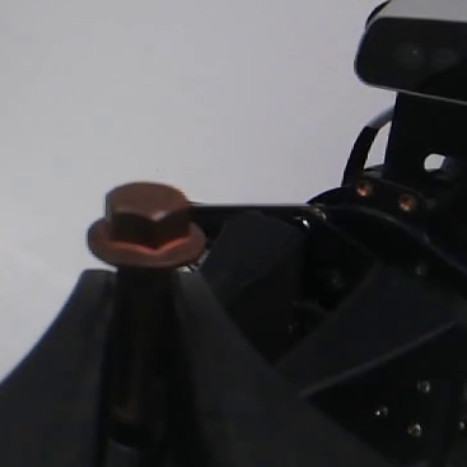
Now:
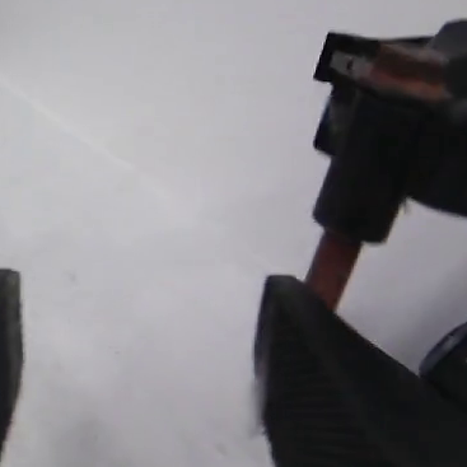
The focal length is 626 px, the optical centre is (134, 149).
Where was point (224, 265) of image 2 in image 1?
hidden
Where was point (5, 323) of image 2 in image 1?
on the gripper
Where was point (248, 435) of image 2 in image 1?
out of view
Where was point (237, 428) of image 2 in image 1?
out of view
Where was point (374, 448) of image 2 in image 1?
on the gripper
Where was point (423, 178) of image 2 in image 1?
moved
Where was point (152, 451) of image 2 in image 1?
out of view
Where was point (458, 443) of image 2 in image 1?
on the gripper
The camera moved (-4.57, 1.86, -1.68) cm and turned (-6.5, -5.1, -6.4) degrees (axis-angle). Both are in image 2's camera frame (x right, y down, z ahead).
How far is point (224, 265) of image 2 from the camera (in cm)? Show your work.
In image 1: hidden, so can't triangulate
Estimated depth ≈ 70.6 cm
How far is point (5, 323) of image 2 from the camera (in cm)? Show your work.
In image 1: it moves with the camera, so can't triangulate
Estimated depth ≈ 10.4 cm
